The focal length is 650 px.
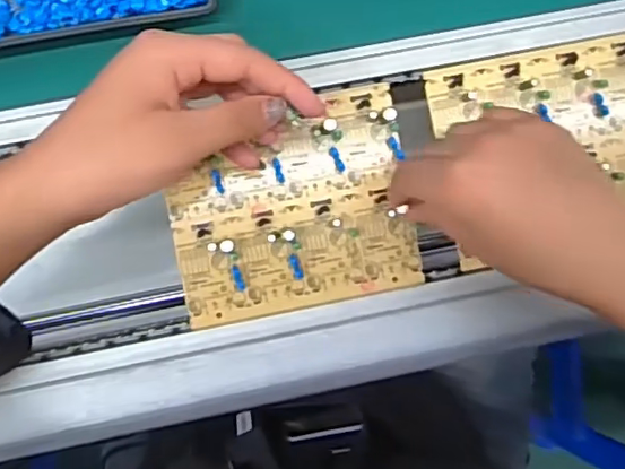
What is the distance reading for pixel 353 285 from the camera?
0.38 m

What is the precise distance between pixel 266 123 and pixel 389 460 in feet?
0.82

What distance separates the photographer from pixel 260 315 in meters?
0.38

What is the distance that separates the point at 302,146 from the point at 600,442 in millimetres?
868

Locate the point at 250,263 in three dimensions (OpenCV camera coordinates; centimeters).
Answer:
(-3.6, 1.7, 37.8)

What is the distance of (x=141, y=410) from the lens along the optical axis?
1.178ft

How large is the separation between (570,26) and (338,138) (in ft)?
0.51

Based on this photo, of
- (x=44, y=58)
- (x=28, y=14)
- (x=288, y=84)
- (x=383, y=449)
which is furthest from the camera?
(x=383, y=449)

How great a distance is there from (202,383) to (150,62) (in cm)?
18.3

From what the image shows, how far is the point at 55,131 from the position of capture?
0.859ft

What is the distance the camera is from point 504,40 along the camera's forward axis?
0.38 meters

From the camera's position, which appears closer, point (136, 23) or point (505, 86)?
point (136, 23)

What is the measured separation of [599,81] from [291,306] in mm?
225

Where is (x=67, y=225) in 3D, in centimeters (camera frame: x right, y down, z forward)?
(-10.5, -0.4, 27.6)

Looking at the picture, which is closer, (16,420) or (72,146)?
(72,146)

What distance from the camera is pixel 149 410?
35.9 centimetres

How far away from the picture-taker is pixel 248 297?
1.243 feet

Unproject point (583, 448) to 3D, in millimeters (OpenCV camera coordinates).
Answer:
(426, 335, 1049)

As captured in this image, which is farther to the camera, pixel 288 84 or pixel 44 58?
pixel 44 58

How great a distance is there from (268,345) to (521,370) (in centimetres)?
28.7

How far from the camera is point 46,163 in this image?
259mm

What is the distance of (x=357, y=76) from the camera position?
38.3 centimetres

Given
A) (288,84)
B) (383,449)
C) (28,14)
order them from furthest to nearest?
1. (383,449)
2. (28,14)
3. (288,84)
